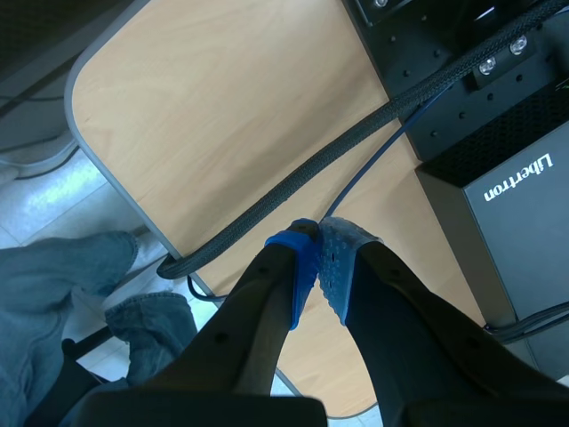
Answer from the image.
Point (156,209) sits 11.9 in from the camera.
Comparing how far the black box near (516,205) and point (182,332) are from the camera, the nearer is the black box near (516,205).
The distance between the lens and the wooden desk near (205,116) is 11.2 in.
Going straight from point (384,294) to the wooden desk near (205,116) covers 9.4 in.
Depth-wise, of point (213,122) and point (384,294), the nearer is point (384,294).
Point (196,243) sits 12.5 in from the camera.
